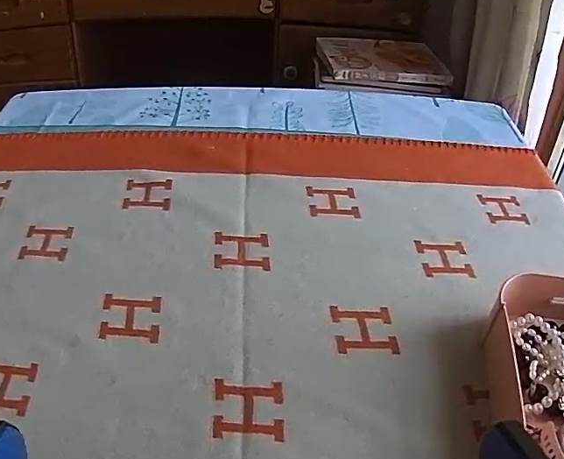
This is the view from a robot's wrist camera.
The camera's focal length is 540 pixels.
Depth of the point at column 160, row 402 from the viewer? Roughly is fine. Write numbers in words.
Thirty-four centimetres

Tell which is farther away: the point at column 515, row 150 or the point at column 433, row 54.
The point at column 433, row 54

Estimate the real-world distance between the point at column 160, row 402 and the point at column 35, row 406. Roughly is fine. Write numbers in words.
Nine centimetres

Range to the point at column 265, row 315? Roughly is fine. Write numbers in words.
Forty centimetres

